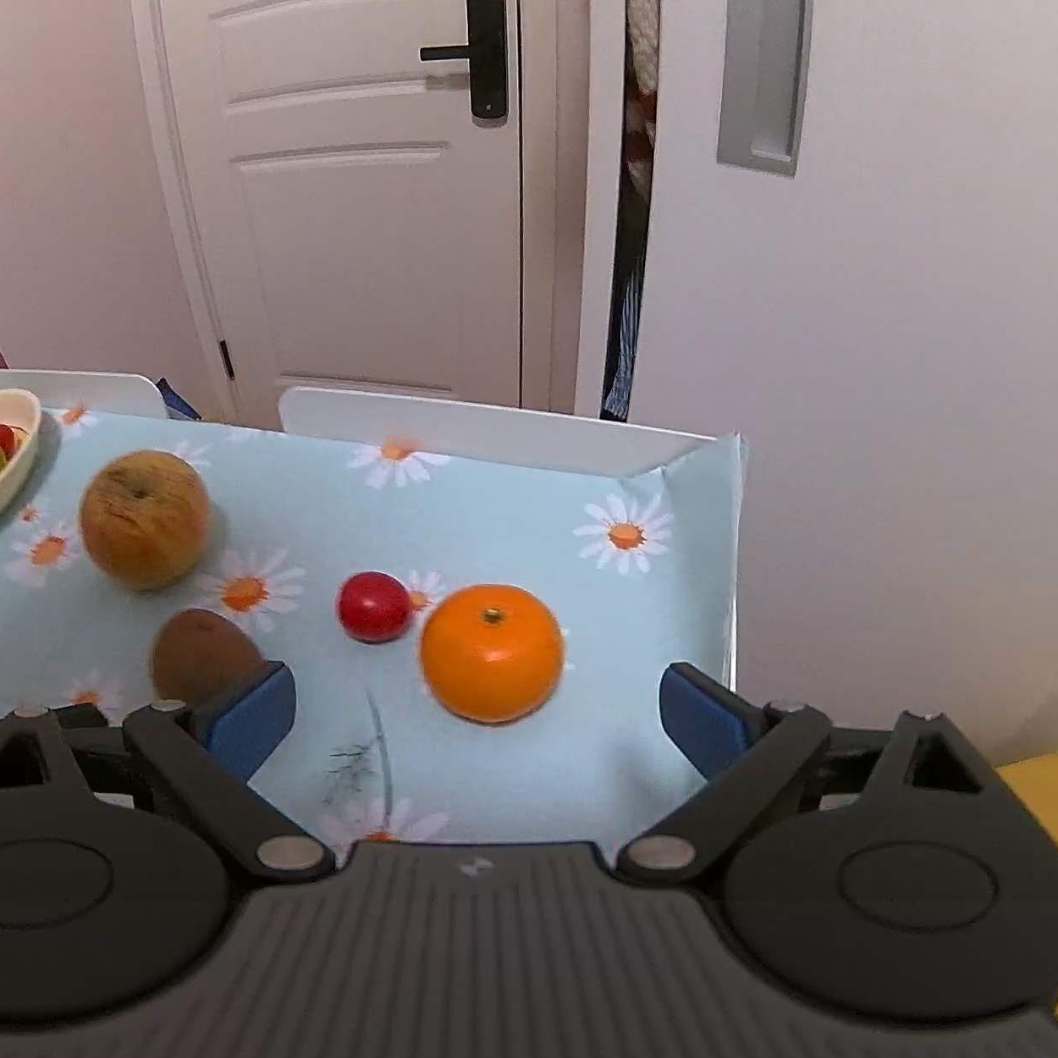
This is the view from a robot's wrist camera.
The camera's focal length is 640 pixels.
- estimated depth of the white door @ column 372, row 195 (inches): 44.1
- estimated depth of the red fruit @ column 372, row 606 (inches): 10.7
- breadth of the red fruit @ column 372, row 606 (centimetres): 3.5
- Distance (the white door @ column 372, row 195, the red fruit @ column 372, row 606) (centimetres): 109.3
